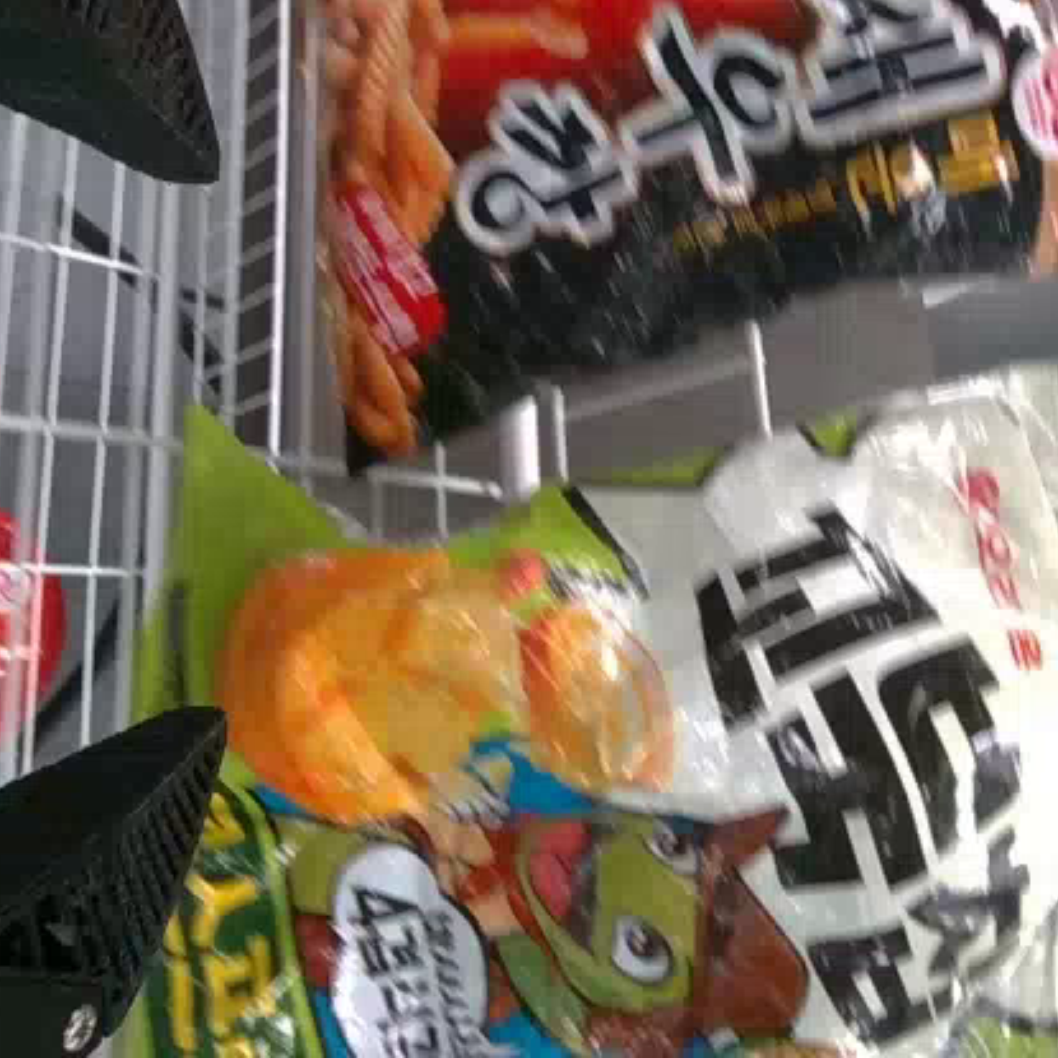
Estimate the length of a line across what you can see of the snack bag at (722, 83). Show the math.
Actual span ≈ 19.0 cm
Endpoints: (320, 148), (1055, 30)
Apparent span = √((1055 - 320)² + (148 - 30)²) = 744 px
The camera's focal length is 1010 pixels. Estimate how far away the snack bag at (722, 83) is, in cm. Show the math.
Depth = focal length × actual span / apparent span = 1010 × 19.0 / 744 = 25.8 cm
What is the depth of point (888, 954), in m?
0.19
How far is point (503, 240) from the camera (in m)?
0.26
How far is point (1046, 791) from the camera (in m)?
0.20
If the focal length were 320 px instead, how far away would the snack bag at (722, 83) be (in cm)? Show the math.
Depth = focal length × actual span / apparent span = 320 × 19.0 / 744 = 8.2 cm
